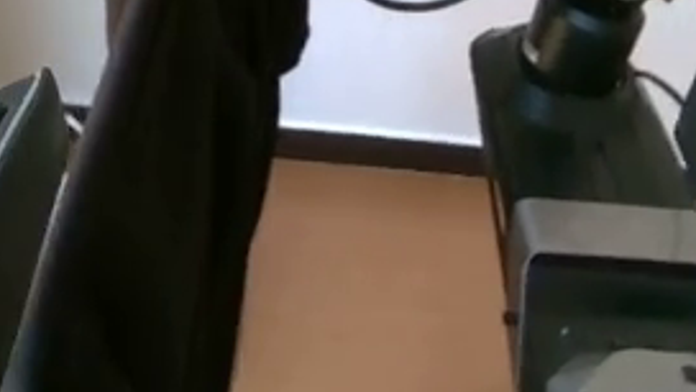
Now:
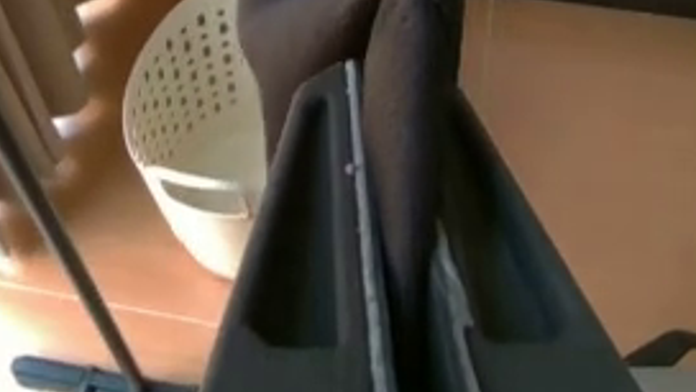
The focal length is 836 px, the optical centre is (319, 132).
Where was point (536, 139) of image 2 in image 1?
[293, 292]
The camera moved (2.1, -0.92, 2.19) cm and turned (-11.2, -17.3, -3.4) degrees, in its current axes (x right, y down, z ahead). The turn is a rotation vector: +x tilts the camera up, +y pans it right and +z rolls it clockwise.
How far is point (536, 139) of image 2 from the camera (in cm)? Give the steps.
In image 1: (293, 292)
Lens distortion: small
With the camera's turn undone = (293, 292) rotated by (11.2, 17.3, 3.4) degrees = (545, 134)
Parallax in x = 545 - 536 = 9 px, too small to triangulate
Estimated depth: about 151.9 cm
